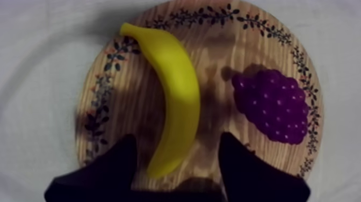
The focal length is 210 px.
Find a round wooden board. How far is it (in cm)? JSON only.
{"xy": [107, 80], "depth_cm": 18.4}
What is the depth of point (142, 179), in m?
0.205
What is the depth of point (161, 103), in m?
0.203
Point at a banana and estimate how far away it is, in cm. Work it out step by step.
Pixel: (174, 102)
Edge pixels: (153, 29), (179, 165)
Apparent size = √((179 - 153)² + (165 - 29)²) = 138 px
Actual size ≈ 12.4 cm
Depth = focal length · actual size / apparent size = 210 · 12.4 / 138 = 18.9 cm
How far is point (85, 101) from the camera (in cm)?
17.9
